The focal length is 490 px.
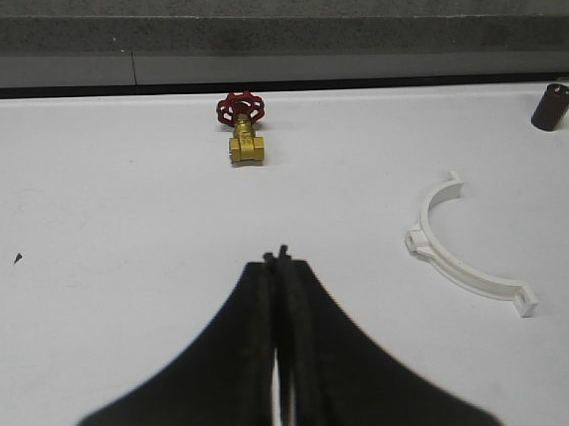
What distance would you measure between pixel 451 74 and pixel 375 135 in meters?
0.17

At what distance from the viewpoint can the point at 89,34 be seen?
500mm

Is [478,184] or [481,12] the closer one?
[478,184]

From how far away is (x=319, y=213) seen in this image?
0.46 meters

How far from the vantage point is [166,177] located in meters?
0.47

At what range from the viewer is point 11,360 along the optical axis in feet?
1.11

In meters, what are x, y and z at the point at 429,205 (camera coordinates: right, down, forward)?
(0.132, -0.008, 0.449)

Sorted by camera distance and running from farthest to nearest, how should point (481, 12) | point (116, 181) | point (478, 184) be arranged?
1. point (481, 12)
2. point (478, 184)
3. point (116, 181)

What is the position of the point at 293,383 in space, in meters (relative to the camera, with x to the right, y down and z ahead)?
(0.002, 0.029, 0.084)

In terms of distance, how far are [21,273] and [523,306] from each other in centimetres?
39.1

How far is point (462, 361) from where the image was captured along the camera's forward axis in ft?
1.19

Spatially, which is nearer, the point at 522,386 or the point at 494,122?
the point at 522,386

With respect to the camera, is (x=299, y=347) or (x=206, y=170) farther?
(x=206, y=170)

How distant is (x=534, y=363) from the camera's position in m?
0.37

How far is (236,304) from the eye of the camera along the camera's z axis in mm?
102

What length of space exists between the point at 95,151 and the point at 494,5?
48.6cm

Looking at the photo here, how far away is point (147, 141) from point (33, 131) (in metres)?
0.12

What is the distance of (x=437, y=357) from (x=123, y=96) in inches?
16.85

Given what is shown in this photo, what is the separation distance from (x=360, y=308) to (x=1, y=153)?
14.75 inches

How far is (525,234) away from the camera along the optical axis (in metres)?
0.46

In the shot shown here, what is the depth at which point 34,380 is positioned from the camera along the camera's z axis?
12.95 inches

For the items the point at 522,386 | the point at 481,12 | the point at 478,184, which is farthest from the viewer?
the point at 481,12

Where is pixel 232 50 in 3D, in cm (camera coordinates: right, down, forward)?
(-5.9, -18.5, 54.2)
